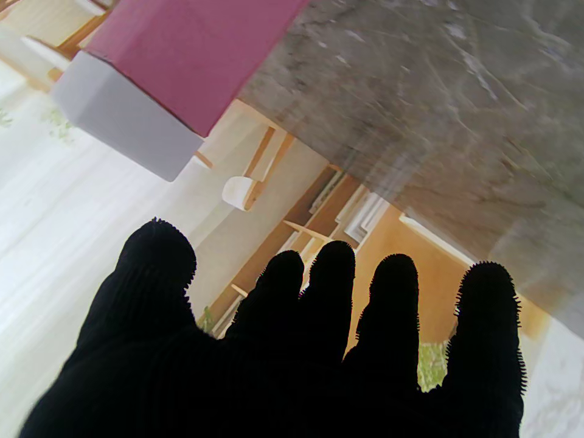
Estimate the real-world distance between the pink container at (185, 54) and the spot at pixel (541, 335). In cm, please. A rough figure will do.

Approx. 54 cm.

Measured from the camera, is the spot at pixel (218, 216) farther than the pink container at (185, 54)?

Yes.

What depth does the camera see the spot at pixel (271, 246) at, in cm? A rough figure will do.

Approx. 45 cm.

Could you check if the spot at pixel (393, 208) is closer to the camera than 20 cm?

No.

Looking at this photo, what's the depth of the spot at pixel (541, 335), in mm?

Approx. 442 mm.

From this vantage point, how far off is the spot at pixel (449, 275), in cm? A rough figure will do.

Approx. 46 cm.

